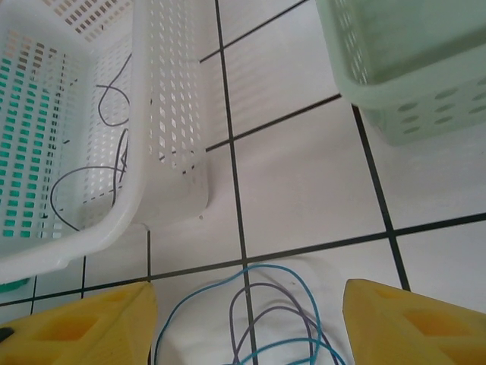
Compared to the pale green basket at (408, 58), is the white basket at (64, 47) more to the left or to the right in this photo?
left
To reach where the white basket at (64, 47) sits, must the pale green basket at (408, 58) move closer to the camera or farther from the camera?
farther
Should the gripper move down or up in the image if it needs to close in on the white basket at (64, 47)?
up
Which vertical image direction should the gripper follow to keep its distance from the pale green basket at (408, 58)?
down
